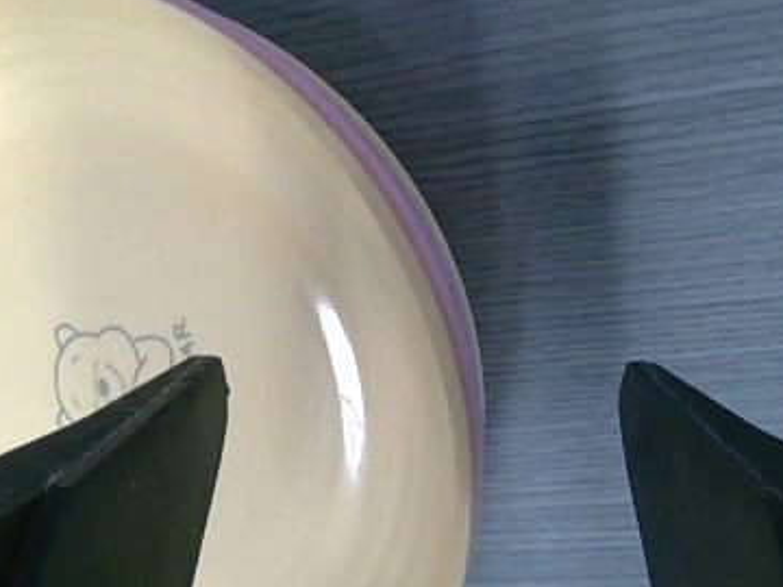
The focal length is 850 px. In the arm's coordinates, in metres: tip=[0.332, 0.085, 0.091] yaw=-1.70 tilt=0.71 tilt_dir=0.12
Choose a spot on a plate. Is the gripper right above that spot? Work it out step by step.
Plate: at (35, 190)
Going straight down, the gripper lands at: (440, 350)
Offset right in the image ≈ -0.108 m
Offset up in the image ≈ 0.026 m
Image right, in the arm's axes = (cos(yaw), sin(yaw)) = (cos(-1.70), sin(-1.70)) = (-0.129, -0.992)
Image up, in the arm's axes = (-sin(yaw), cos(yaw)) = (0.992, -0.129)
Move = offset right · image right + offset up · image up = -0.108 · (-0.129, -0.992) + 0.026 · (0.992, -0.129) = (0.040, 0.104) m
Goal = tip + move = (0.332, 0.085) + (0.040, 0.104) = (0.372, 0.189) m
Length of the move = √(0.040² + 0.104²) = 0.111 m
Lined up (within 0.02 m)? 0.111 ≥ 0.02, so no
